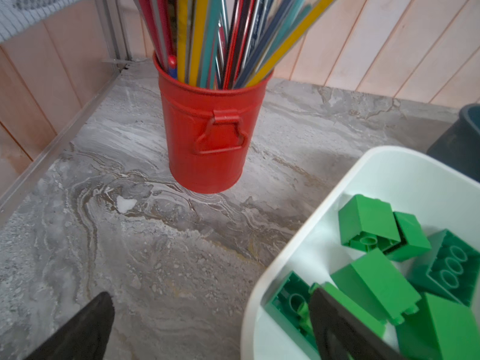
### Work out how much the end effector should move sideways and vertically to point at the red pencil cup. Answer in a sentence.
To point right at the red pencil cup, I need to shift 0.001 m right and 0.063 m up.

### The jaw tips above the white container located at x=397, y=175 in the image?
No.

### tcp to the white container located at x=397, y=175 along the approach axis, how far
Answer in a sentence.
Ignoring sideways offset, the white container is ahead of the fingertips along the gripper's pointing direction by 0.122 m.

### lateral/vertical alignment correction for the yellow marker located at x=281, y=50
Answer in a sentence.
To aim the arm at the yellow marker located at x=281, y=50, jog it 0.048 m right and 0.102 m up.

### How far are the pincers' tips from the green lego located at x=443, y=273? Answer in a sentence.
The green lego located at x=443, y=273 is located 0.212 m from the end effector's fingertips.

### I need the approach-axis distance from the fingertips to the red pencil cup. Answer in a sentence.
The axial distance from the jaws to the red pencil cup is 0.091 m.

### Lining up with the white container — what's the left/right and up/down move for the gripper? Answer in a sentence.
Along its own axes, the gripper should go toward the white container by 0.191 m right and 0.005 m up.

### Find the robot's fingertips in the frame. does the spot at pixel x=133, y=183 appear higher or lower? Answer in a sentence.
In the frame, the spot at pixel x=133, y=183 appears higher than the robot's fingertips.

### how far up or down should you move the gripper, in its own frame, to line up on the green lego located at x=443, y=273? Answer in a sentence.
The up/down move of the end effector in its own frame that lines it up with the green lego located at x=443, y=273 is 0.049 m down.

